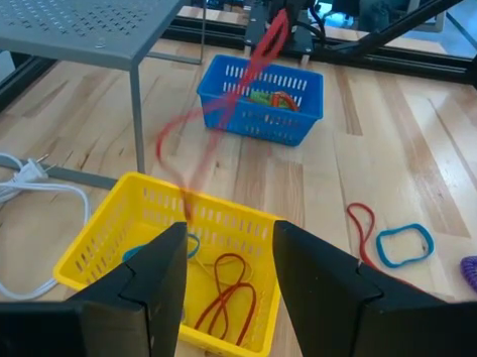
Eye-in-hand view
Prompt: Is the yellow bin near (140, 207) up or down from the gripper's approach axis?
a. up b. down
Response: b

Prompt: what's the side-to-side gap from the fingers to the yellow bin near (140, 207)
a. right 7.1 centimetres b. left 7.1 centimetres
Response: b

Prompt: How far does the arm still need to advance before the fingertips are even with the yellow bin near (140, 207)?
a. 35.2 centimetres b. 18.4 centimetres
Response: b

